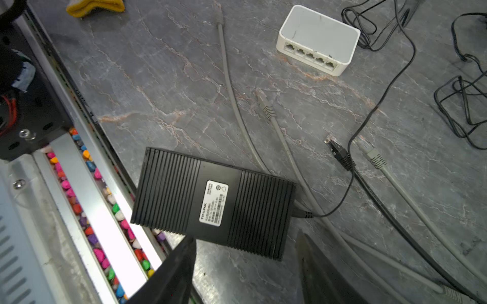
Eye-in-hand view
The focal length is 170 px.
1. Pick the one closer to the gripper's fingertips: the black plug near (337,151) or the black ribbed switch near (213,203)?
the black ribbed switch
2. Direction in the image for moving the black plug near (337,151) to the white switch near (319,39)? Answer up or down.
up
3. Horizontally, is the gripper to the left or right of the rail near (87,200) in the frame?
right
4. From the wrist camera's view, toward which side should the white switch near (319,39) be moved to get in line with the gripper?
left
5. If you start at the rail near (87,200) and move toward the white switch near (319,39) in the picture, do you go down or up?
up
